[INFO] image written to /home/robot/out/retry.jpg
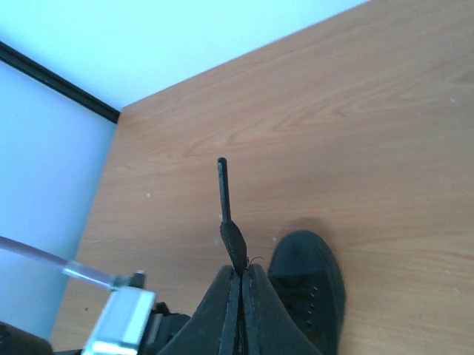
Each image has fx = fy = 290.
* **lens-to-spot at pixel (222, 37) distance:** 55.6 centimetres
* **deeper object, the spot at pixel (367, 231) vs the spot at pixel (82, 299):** The spot at pixel (82, 299)
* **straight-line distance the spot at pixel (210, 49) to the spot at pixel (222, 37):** 4.3 centimetres
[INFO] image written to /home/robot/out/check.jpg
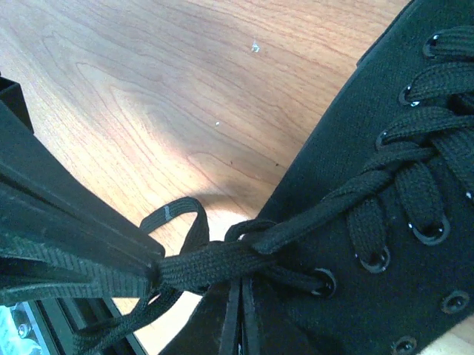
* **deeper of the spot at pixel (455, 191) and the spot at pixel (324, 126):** The spot at pixel (324, 126)
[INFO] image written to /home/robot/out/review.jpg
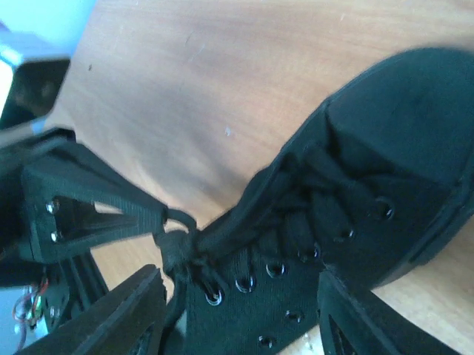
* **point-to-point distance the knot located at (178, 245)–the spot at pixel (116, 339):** 8.8 centimetres
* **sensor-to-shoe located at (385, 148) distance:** 11.5 centimetres
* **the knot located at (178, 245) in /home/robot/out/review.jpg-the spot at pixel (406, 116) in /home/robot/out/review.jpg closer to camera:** The spot at pixel (406, 116) in /home/robot/out/review.jpg
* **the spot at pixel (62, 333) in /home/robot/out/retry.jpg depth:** 59.5 centimetres
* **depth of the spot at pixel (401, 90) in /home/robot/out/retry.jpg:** 37.0 centimetres
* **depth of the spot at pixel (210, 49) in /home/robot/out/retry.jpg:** 59.0 centimetres
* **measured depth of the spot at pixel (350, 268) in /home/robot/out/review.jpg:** 11.9 centimetres
